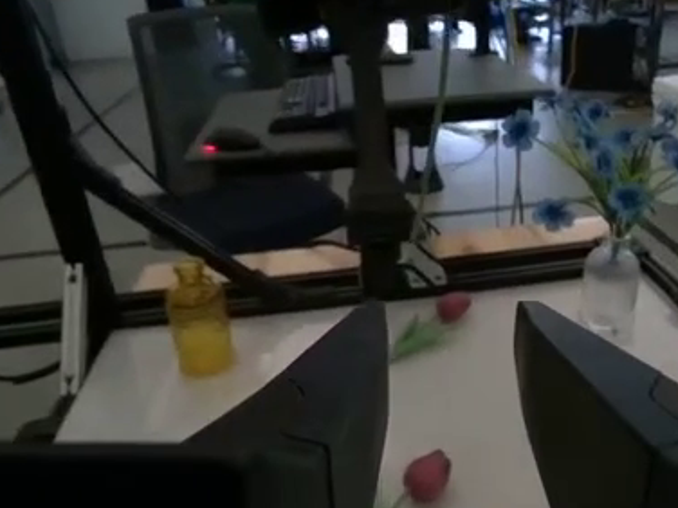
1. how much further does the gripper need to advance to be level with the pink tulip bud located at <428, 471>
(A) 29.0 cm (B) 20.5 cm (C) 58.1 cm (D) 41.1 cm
A
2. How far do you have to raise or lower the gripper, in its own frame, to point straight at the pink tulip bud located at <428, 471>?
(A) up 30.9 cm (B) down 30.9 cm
B
